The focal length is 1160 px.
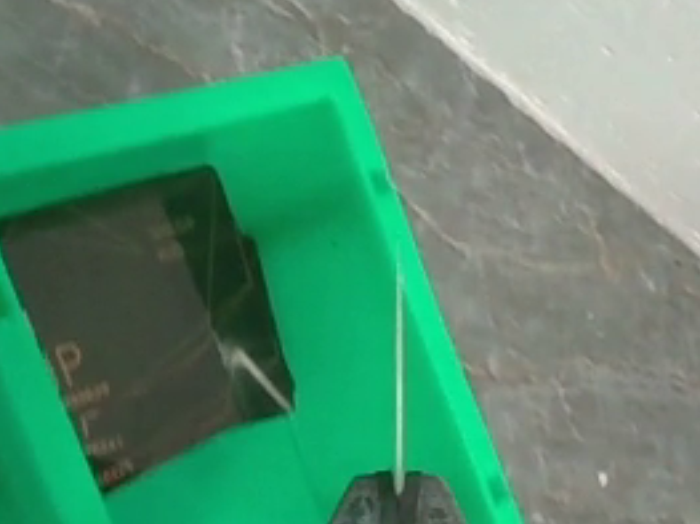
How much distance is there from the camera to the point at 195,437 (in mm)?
314

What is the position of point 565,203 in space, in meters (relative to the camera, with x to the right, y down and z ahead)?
(0.088, -0.023, 0.471)

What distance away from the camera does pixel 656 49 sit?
42.7 centimetres

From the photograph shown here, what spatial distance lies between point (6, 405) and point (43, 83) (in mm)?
132

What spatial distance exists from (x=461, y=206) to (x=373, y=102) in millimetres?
51

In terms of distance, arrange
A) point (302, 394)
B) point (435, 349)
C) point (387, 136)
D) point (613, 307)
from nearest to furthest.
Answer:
point (435, 349)
point (302, 394)
point (387, 136)
point (613, 307)

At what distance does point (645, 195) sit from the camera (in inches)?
19.67

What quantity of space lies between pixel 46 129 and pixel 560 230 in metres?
0.257

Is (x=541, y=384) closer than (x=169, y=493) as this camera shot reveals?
No

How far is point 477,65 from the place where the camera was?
45.6 centimetres

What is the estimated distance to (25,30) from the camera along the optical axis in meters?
0.345

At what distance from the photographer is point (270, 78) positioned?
11.57 inches

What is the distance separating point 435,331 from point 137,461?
0.281 feet

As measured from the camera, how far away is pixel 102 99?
1.161 ft

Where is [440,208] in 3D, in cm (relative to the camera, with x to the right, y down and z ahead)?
(3.4, -1.9, 42.6)

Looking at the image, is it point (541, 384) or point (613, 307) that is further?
point (613, 307)

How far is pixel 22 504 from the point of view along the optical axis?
0.263 m

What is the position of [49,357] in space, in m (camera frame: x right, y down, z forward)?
(-0.075, 0.025, 0.294)

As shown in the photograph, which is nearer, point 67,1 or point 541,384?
point 67,1

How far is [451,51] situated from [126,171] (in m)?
0.184

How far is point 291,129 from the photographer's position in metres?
0.310

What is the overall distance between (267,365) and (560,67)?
0.188m

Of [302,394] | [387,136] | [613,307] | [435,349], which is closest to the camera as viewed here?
[435,349]
